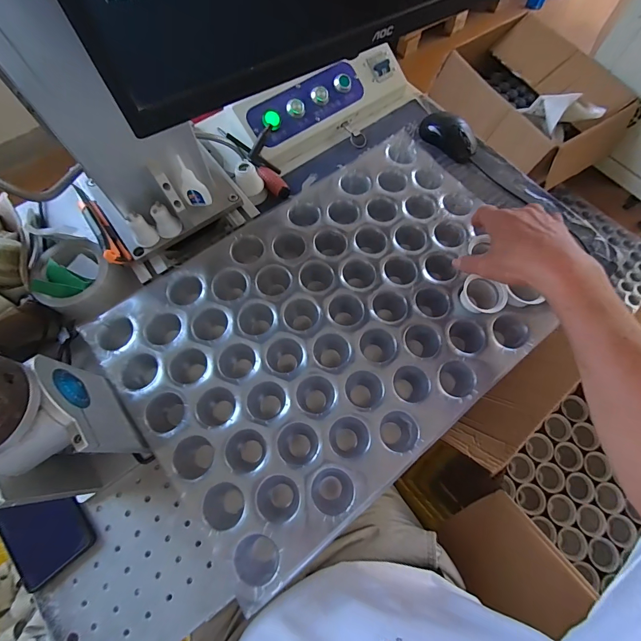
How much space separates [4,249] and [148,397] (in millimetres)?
287

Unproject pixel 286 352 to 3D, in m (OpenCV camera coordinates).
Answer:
(-0.043, 0.041, 0.451)

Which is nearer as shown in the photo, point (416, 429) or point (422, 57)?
point (416, 429)

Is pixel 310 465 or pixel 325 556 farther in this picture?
pixel 325 556

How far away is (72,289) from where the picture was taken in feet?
1.45

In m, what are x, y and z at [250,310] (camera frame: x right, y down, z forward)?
(-0.091, -0.014, 0.453)

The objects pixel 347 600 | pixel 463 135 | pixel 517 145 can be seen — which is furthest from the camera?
pixel 517 145

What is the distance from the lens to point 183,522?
1.311 ft

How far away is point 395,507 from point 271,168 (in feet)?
1.94

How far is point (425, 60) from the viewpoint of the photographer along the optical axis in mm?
2051

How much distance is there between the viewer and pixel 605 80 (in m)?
1.36

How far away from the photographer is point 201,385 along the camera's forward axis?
0.40 metres

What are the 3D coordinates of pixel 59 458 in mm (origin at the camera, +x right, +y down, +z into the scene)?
(-280, 149, 375)

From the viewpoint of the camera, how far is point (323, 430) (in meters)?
0.39

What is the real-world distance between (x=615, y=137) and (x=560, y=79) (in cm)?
32.1

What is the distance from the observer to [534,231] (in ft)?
1.08

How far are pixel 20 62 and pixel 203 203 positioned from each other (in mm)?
228

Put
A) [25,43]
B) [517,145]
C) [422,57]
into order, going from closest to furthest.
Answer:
[25,43], [517,145], [422,57]

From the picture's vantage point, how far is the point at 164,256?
0.49 metres

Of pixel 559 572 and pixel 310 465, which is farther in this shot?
pixel 559 572

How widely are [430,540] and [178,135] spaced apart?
61.6cm

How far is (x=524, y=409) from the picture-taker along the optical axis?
0.56m

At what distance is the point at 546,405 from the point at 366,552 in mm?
346
